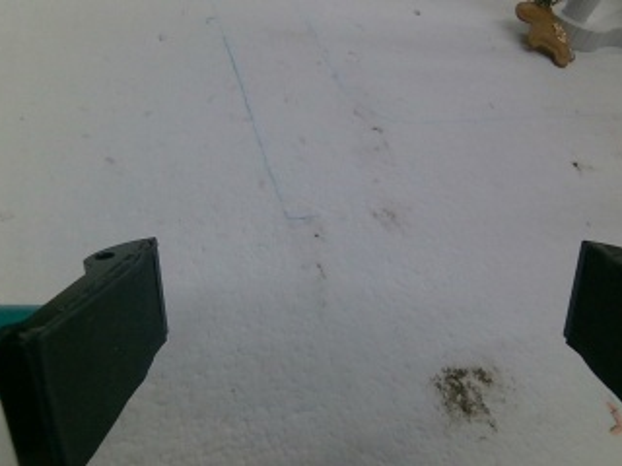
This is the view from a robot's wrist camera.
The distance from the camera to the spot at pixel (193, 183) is 0.169 meters.
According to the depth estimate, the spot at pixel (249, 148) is 0.187 meters from the camera.
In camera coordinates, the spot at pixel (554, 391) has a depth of 0.146 meters.
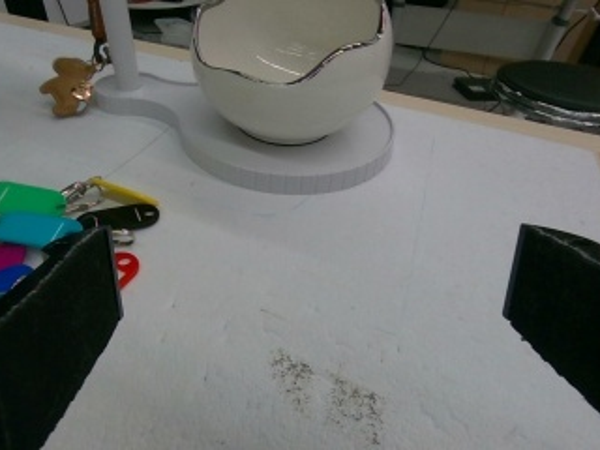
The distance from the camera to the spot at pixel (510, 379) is 0.184 meters.
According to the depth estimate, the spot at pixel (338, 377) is 0.176 meters from the camera.
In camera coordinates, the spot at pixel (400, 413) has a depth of 0.167 meters.
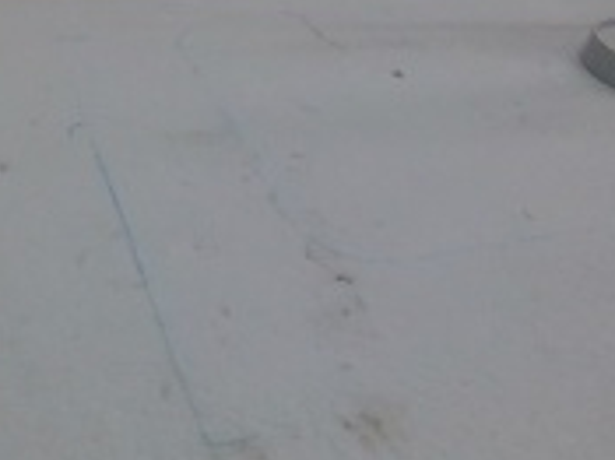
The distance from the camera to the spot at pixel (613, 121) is 0.354 meters.
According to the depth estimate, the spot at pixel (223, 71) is 0.330 meters from the camera.
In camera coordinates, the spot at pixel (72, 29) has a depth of 0.336 meters.
